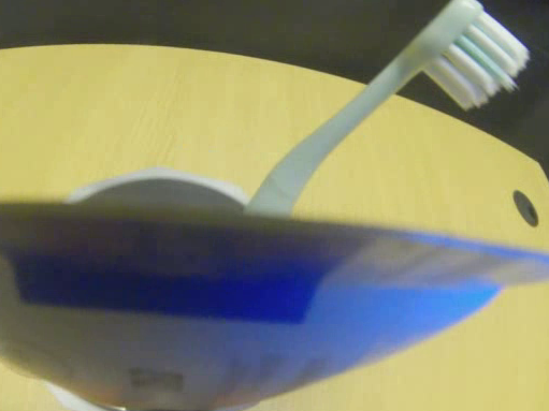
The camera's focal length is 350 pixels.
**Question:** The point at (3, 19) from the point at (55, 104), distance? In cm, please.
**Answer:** 36.1 cm

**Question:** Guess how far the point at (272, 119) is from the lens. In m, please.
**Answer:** 0.315 m

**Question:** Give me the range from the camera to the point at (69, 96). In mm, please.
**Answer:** 283 mm

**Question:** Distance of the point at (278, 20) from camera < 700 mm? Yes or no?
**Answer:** yes

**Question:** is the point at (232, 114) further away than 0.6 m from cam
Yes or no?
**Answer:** no

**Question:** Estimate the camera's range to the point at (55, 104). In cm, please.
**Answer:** 27.1 cm

